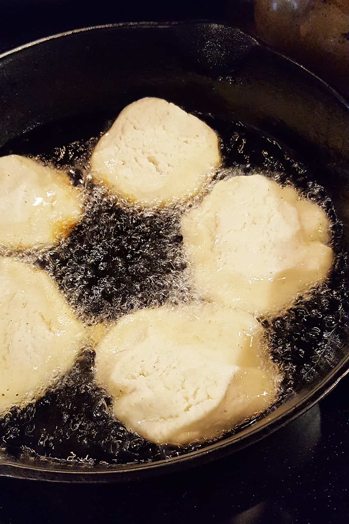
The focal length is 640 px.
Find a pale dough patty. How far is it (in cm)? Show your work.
Location: (186, 371)
Edges: (96, 373), (275, 370)
Span in the image = sqrt((275 - 96)^2 + (373 - 370)^2) = 179 px
True span: about 9.5 cm
Depth = focal length * true span / span in the image = 640 * 9.5 / 179 = 34.0 cm
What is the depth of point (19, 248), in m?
0.38
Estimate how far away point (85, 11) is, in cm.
42.0
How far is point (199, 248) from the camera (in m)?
0.38
